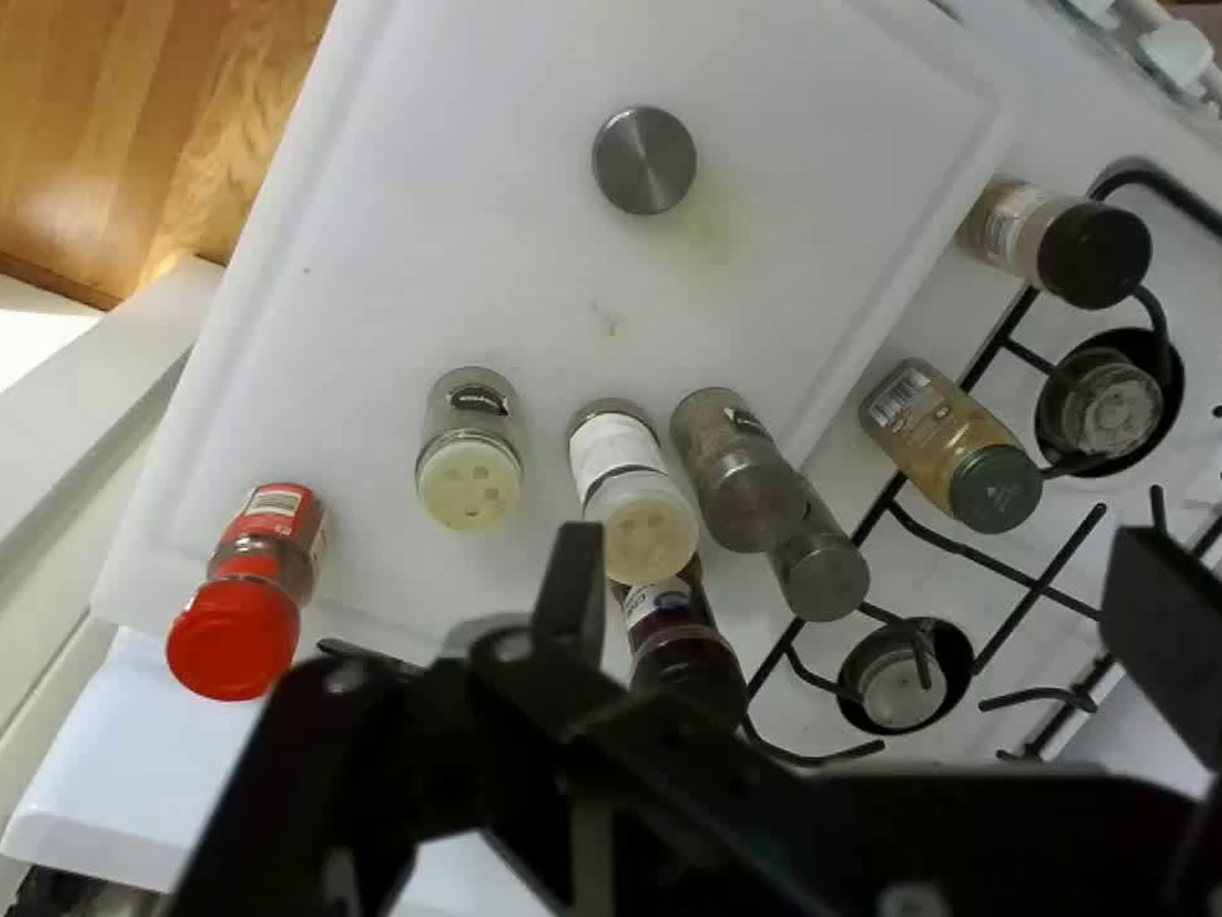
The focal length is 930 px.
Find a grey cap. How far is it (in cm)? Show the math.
Position in the image: (646, 158)
Opposite edges: (644, 105), (644, 215)
Size in pixels = 215 − 105 = 110 px
Real size ≈ 4.5 cm
Distance = focal length × real size ÷ size in pixels = 930 × 4.5 ÷ 110 = 38.0 cm
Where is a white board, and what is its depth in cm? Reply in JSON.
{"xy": [428, 242], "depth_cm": 41.1}
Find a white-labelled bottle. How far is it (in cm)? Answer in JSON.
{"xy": [624, 471], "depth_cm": 38.5}
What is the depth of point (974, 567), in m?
0.596
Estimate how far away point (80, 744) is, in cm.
46.4
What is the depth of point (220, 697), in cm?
35.8
